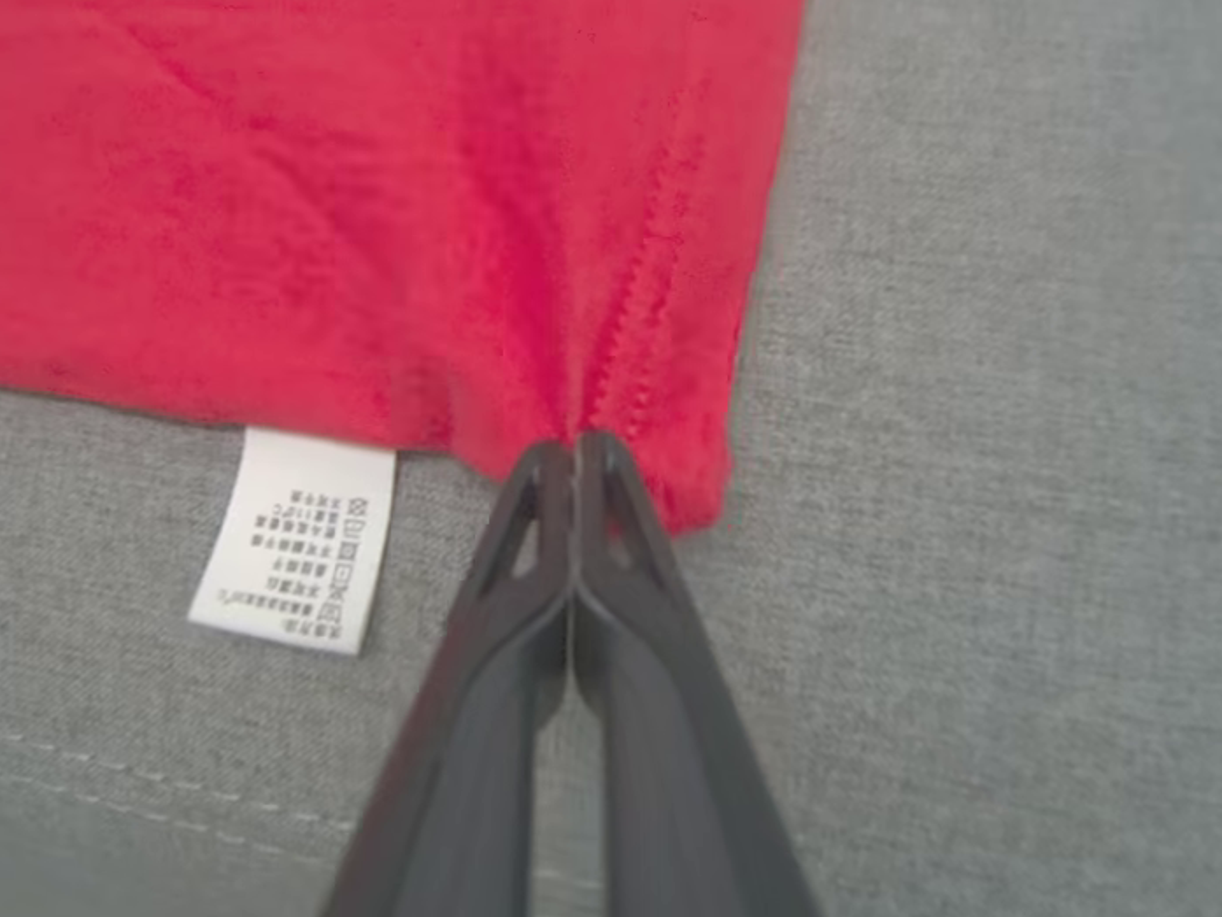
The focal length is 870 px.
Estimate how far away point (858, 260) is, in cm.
12.4
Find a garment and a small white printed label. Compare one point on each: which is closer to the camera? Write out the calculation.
Garment: at (127, 44), depth ≈ 15.8 cm
Small white printed label: at (290, 574), depth ≈ 12.6 cm
Compare the depths: 12.6 < 15.8
Closer: small white printed label
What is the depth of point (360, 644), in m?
0.122
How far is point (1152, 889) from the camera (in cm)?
9.9
